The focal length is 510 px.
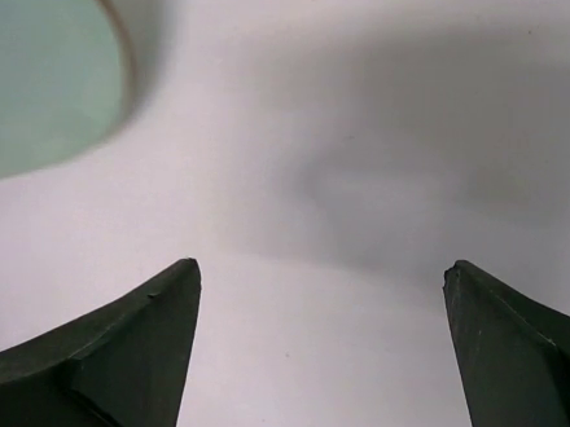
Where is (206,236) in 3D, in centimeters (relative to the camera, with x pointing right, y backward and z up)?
(-3.7, -25.0, -1.1)

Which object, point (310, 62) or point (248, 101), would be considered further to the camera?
point (248, 101)

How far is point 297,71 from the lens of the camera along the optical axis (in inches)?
6.93

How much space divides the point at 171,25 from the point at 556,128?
0.144 m

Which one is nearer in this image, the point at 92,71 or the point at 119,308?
the point at 119,308

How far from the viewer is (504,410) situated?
0.099m

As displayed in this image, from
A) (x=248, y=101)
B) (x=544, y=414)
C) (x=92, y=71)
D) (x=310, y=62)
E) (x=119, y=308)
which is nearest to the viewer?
(x=544, y=414)

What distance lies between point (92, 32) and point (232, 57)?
76 millimetres

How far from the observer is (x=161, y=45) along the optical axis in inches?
8.13

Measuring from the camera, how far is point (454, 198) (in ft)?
0.542

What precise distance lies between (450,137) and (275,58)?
0.067 meters

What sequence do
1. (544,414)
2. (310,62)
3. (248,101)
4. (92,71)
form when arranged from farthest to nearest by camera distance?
(92,71) > (248,101) > (310,62) > (544,414)

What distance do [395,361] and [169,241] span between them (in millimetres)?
129

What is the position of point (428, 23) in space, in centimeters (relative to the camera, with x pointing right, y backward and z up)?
(4.1, -14.3, 5.5)

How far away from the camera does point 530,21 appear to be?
0.418 ft

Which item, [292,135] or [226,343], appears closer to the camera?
[292,135]

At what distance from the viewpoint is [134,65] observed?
22.1 cm

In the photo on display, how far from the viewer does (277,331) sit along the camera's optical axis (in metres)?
0.255

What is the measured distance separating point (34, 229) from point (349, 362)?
0.234 m

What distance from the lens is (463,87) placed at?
0.479ft

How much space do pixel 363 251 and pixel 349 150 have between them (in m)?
0.042

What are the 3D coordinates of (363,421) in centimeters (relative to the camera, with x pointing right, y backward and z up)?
(3.9, -25.1, -10.2)

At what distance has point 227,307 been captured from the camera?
0.269 m
